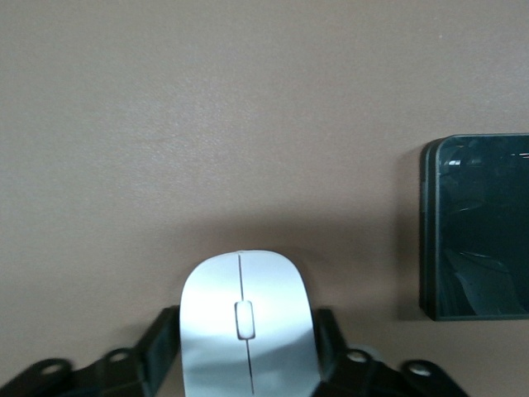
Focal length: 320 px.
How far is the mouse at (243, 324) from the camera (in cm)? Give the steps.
Physical size ≈ 5.5 cm
Edges: (180, 327), (312, 322)
Size in the image = sqrt((312 - 180)^2 + (327 - 322)^2) = 132 px
Distance = focal length * physical size / size in the image = 320 * 5.5 / 132 = 13.3 cm
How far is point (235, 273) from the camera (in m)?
0.140
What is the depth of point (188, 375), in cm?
13.1
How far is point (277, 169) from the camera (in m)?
0.154
